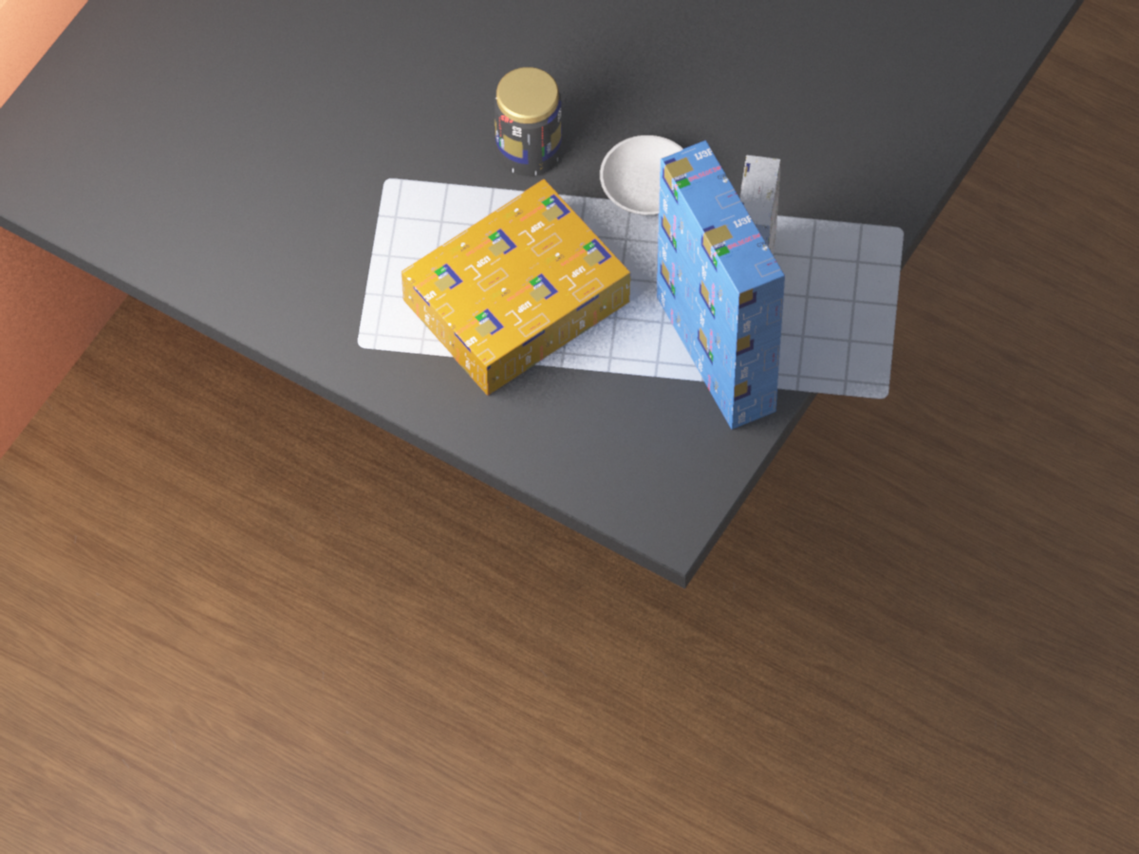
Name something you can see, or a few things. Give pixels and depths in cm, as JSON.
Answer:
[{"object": "box", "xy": [719, 284], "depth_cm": 498.8}]

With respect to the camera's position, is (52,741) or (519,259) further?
(52,741)

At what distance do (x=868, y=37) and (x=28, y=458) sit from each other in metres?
1.27

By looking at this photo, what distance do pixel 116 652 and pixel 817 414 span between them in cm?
96.7

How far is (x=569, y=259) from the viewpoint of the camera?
205.58 inches

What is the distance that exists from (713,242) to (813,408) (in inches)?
39.90

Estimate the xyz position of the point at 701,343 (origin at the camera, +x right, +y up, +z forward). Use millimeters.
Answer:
(151, 95, 5158)

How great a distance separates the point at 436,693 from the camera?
5.74 m

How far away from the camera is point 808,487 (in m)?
5.89

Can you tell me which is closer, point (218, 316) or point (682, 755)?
point (218, 316)

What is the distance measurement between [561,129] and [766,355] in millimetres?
438

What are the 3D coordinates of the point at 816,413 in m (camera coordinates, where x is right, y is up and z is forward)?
(0.324, 0.018, 5.946)

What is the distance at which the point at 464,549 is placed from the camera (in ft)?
19.17

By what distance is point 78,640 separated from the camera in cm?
577.9

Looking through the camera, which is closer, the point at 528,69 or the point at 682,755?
the point at 528,69

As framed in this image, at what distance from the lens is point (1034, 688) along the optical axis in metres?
5.74

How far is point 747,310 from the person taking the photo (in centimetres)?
497.0

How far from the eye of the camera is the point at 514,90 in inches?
207.58
